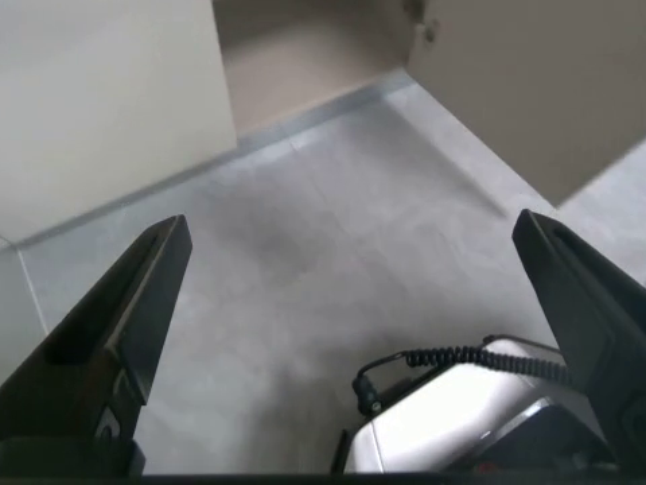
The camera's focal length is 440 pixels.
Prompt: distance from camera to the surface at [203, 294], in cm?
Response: 79.9 cm

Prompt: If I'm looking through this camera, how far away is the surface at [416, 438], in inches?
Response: 19.9 in

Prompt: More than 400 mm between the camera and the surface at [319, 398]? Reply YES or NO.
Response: YES

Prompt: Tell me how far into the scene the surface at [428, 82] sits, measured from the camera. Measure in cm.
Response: 83.0 cm

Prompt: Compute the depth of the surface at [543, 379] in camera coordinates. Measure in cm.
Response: 53.7 cm

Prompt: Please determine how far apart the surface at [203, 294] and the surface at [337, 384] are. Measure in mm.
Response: 290 mm

